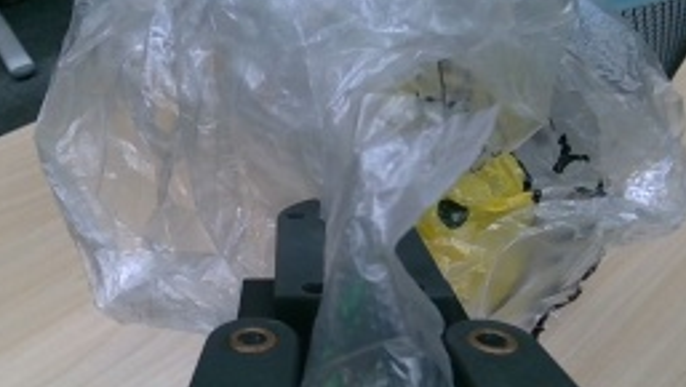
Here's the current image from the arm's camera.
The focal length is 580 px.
| larger camera distance the spot at (164, 348) or the spot at (1, 185) | the spot at (1, 185) |
| the spot at (209, 382) distance from viewpoint | 64 mm |
| the spot at (292, 361) camera depth | 69 mm |
| the spot at (444, 382) camera range | 72 mm |
| the spot at (164, 348) → the spot at (444, 382) length | 283 mm |
| direct distance the spot at (124, 297)–the spot at (92, 326) | 216 mm |
| the spot at (124, 297) depth value | 141 mm |
| est. distance the spot at (292, 361) to the spot at (1, 185) | 422 mm |
